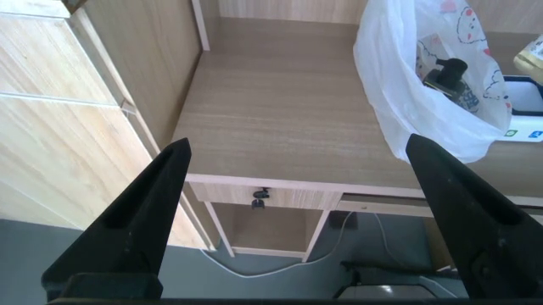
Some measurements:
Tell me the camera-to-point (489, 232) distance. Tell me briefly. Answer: Close to 80 millimeters.
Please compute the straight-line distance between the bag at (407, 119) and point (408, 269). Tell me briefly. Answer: Somewhere around 800 millimeters.
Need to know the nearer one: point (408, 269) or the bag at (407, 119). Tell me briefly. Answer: The nearer one is the bag at (407, 119).
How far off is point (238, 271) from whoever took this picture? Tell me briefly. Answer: Estimated at 1000 millimeters.
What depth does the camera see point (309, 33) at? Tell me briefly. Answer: That's 660 millimeters.
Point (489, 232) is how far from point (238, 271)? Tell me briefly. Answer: roughly 1006 millimeters
